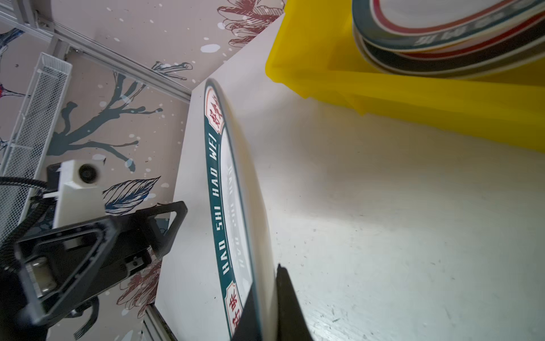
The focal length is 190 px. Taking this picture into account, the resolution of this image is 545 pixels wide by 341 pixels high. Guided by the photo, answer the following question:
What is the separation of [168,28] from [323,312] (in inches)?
26.38

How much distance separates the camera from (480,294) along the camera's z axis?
0.151m

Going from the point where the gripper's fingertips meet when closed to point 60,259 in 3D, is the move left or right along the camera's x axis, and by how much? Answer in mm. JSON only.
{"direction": "left", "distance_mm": 179}

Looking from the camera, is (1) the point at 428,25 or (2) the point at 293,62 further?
(2) the point at 293,62

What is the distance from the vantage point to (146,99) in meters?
0.686

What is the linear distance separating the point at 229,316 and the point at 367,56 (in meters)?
0.269

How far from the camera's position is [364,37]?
182 millimetres

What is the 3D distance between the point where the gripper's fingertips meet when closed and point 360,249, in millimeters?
164

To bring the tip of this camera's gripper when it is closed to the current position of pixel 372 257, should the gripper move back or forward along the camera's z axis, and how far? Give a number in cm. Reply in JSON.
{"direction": "forward", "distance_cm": 11.4}

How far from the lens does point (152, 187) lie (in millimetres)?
687

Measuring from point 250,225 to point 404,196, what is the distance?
7.49 inches

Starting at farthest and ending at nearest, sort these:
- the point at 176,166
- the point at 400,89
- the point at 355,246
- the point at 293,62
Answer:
the point at 176,166, the point at 293,62, the point at 355,246, the point at 400,89

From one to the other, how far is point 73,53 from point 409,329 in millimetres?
926

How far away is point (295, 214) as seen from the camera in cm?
29.0

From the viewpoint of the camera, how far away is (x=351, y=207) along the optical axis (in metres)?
0.234

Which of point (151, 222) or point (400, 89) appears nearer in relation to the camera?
point (400, 89)

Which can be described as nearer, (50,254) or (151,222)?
(50,254)

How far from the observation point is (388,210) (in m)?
0.206

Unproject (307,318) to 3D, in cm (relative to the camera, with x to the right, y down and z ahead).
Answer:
(4.6, 18.2, 24.6)

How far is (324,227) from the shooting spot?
0.254 metres

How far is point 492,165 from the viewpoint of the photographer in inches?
6.27

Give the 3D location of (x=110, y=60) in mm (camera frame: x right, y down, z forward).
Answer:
(-509, -318, 604)

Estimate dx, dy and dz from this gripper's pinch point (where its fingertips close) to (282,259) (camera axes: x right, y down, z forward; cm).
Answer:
(1.7, 8.1, 19.7)

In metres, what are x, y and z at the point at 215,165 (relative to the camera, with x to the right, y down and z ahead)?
(-0.055, -0.002, 0.189)

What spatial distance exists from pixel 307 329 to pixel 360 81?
15.5 centimetres

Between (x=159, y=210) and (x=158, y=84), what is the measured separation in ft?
2.056

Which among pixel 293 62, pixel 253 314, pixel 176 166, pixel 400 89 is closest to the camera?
pixel 253 314
